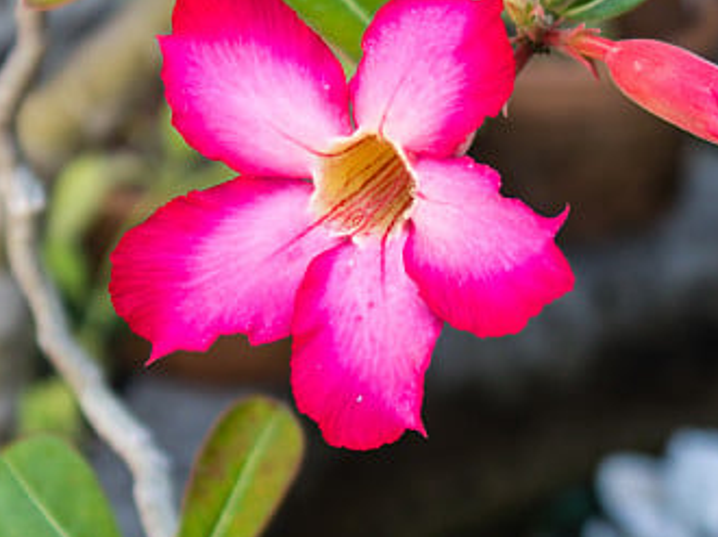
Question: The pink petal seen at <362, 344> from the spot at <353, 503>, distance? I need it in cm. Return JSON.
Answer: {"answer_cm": 56.1}

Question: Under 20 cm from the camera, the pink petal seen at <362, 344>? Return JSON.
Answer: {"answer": false}

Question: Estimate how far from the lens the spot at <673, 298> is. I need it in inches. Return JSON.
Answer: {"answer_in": 37.6}

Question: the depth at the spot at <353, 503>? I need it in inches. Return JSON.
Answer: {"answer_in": 35.8}

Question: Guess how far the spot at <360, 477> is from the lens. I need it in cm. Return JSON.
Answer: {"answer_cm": 91.0}

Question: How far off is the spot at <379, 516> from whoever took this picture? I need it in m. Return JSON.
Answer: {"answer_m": 0.924}

